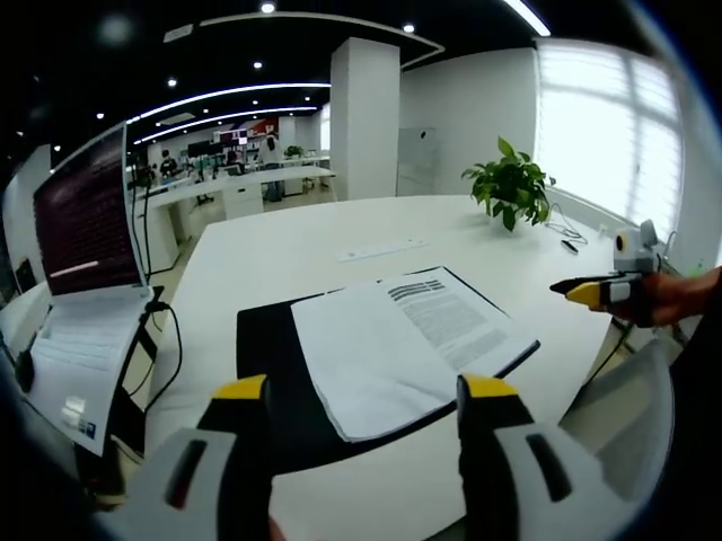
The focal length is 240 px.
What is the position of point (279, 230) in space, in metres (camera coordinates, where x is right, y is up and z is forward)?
(-0.303, 0.144, 0.809)

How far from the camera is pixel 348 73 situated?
2114 millimetres

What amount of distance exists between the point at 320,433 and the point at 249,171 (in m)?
4.051

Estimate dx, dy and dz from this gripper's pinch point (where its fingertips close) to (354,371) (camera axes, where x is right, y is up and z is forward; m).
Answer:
(-0.016, -0.084, 0.199)

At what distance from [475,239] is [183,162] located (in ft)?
21.167

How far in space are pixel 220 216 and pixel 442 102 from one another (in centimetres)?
400.7

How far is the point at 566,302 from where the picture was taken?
440 millimetres

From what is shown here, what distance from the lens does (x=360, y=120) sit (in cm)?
248.0

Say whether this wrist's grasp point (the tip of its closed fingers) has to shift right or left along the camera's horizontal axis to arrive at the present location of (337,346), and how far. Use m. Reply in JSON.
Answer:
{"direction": "left", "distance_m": 0.044}

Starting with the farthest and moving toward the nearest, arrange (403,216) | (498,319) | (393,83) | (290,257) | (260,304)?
(393,83) → (403,216) → (290,257) → (260,304) → (498,319)

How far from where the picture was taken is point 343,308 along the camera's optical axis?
439 mm

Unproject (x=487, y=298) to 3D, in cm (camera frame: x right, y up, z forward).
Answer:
(27.2, -6.0, 46.8)

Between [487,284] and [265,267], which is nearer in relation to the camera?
[487,284]

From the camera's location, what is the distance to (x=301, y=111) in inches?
236.00

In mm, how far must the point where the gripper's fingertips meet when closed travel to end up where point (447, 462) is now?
200

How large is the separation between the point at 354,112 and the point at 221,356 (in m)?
2.911

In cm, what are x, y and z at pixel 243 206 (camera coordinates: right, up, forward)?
(-119.2, 63.1, 207.8)

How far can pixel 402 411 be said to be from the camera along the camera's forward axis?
255 millimetres

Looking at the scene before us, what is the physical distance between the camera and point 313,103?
5732mm

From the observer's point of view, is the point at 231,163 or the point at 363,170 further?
the point at 231,163

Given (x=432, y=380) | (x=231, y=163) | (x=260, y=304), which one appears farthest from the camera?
(x=231, y=163)

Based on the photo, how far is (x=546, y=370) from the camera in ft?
0.935

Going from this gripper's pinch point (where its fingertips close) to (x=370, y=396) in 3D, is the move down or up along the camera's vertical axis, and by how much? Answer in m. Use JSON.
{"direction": "down", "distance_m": 0.104}

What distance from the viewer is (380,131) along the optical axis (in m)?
2.680

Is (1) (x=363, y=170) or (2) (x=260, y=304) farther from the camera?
(1) (x=363, y=170)

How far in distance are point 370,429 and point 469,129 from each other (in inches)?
123.51

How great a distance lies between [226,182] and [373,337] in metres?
2.663
